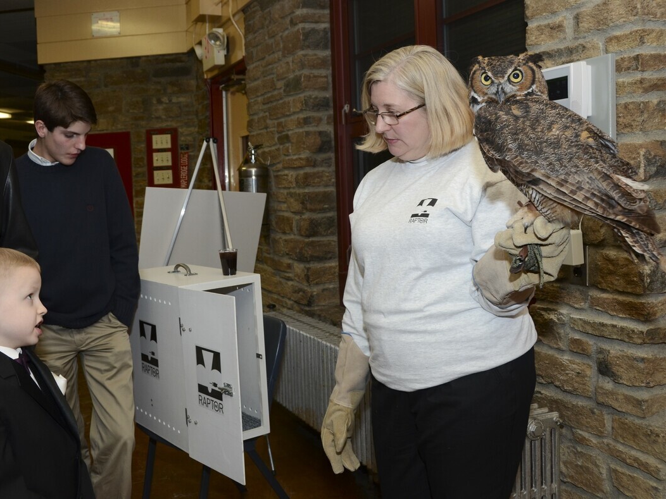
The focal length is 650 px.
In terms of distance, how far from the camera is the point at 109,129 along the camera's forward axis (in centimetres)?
627

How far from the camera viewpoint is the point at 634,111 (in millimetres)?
1774

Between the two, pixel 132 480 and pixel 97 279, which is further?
pixel 132 480

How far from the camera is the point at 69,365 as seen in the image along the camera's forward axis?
93.7 inches

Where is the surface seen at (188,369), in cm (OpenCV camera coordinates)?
(-53, 44, 238)

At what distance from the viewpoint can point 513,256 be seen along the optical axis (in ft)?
3.69

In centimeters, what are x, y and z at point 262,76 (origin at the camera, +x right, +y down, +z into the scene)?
(-47, -115, 431)

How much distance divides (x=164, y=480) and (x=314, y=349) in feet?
3.08

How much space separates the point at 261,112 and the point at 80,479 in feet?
10.5

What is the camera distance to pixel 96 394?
2.42 m

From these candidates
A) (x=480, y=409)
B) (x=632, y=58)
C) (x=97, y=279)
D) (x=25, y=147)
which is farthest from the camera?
(x=25, y=147)

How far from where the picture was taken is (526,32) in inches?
83.3

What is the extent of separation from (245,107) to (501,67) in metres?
4.44

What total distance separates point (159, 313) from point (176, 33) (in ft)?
14.3

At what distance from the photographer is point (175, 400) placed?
2.48 metres

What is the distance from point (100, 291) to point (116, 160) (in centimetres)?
426

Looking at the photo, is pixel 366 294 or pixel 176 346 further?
pixel 176 346

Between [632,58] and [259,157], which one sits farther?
[259,157]

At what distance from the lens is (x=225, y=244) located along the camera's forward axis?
11.0 ft

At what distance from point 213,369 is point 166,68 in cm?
478

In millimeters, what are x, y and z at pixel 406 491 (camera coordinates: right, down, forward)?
(170, 563, 1512)

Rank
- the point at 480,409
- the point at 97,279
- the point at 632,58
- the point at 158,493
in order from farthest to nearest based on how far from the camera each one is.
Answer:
1. the point at 158,493
2. the point at 97,279
3. the point at 632,58
4. the point at 480,409

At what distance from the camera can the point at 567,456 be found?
215cm
